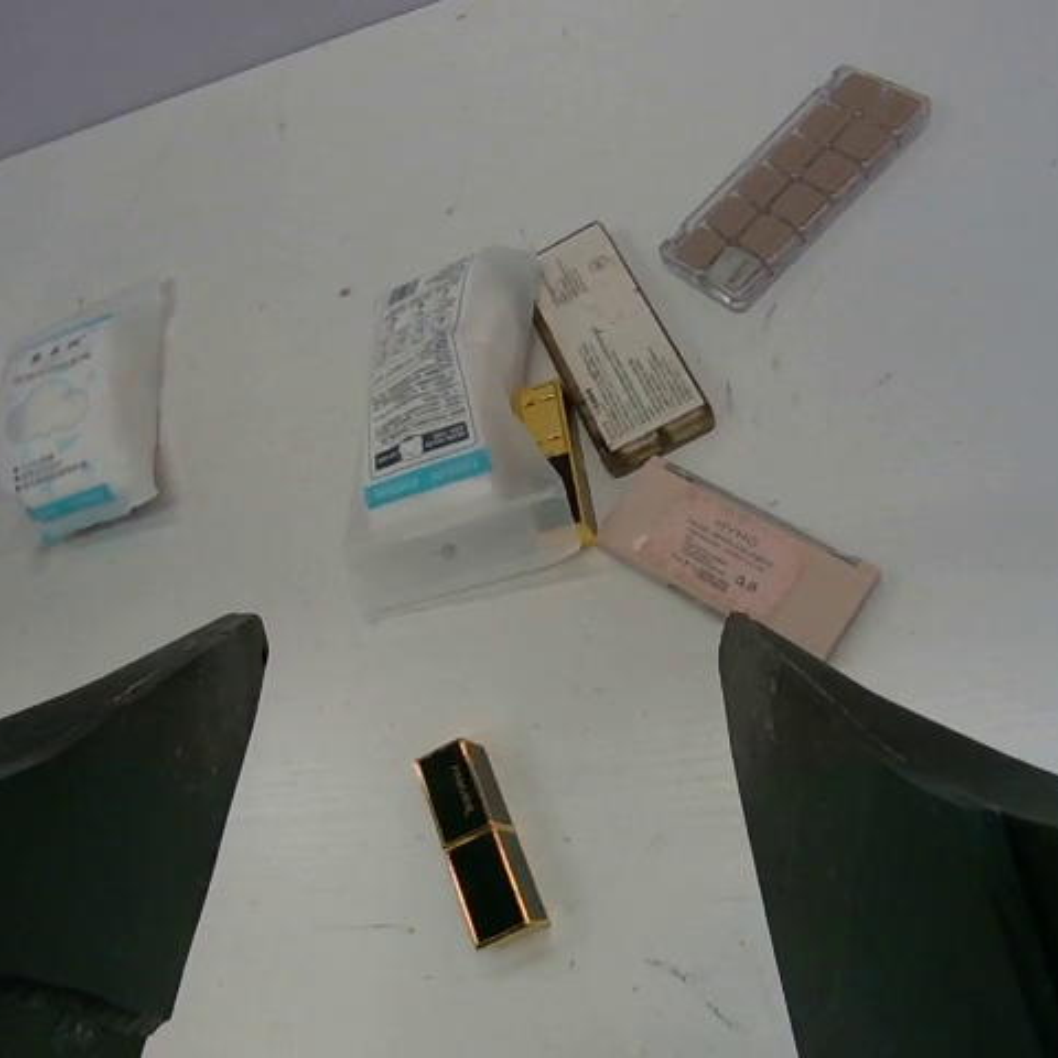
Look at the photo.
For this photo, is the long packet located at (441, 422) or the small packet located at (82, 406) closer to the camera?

the long packet

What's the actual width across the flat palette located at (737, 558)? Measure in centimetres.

about 5 centimetres

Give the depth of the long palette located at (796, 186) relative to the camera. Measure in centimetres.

about 39 centimetres

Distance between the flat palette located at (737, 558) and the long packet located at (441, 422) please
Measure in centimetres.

about 13 centimetres

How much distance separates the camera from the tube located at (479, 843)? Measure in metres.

about 0.32 metres

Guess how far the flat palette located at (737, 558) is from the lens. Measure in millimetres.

about 338 millimetres

